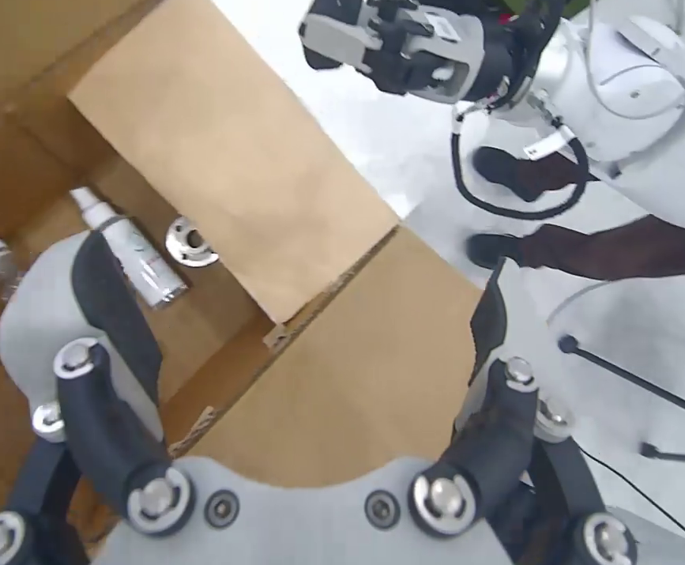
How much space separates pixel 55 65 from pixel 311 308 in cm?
23.2

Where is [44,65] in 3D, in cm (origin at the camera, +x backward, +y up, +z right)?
(-19.8, 13.3, -18.4)

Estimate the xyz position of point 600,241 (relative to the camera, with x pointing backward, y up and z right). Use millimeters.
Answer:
(-947, 100, 624)

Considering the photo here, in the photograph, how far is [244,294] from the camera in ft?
1.311

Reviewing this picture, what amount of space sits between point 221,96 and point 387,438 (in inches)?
9.98

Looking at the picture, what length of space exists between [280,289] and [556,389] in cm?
21.0

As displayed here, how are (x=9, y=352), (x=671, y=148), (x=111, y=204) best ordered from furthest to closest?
(x=111, y=204) → (x=671, y=148) → (x=9, y=352)

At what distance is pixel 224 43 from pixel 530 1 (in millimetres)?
209

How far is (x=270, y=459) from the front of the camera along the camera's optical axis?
23.6cm

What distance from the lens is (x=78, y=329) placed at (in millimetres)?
74

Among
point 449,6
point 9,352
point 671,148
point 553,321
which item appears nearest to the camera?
point 9,352

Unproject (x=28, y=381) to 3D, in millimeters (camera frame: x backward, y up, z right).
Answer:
(-73, -21, -65)

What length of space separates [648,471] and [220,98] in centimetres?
192.0

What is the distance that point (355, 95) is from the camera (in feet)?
1.453

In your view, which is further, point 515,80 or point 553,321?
point 553,321

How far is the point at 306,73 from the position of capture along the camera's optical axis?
16.54 inches

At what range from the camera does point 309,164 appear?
265 millimetres

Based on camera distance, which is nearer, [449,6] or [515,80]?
[515,80]

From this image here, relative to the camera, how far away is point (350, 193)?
274 mm

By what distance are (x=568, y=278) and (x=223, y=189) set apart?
1.391 metres

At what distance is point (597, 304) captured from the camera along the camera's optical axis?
1.390 metres

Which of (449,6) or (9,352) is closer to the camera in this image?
(9,352)

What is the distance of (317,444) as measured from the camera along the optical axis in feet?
0.793
